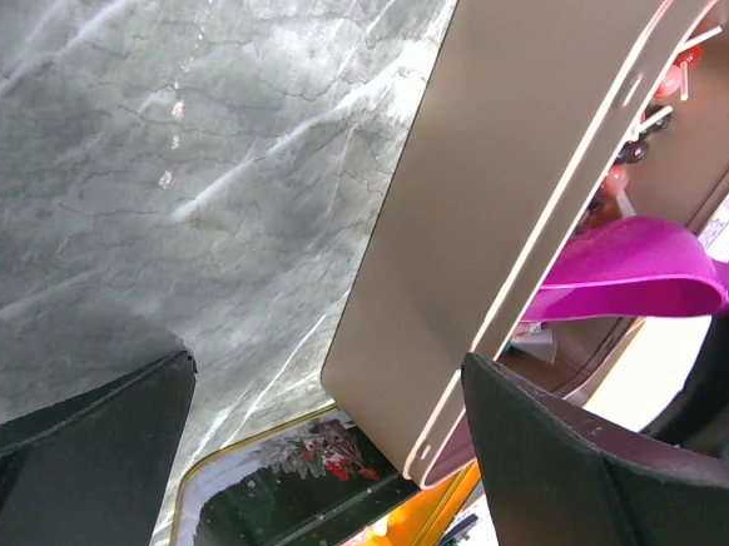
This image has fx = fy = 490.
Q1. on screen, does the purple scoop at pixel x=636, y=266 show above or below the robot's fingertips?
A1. In the frame, the purple scoop at pixel x=636, y=266 is above the robot's fingertips.

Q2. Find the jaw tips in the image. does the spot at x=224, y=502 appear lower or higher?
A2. In the image, the spot at x=224, y=502 appears lower than the jaw tips.

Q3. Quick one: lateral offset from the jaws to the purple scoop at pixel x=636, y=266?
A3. For the purple scoop at pixel x=636, y=266: 12.2 cm to the right.

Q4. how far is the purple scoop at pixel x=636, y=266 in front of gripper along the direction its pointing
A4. 5.5 cm forward.

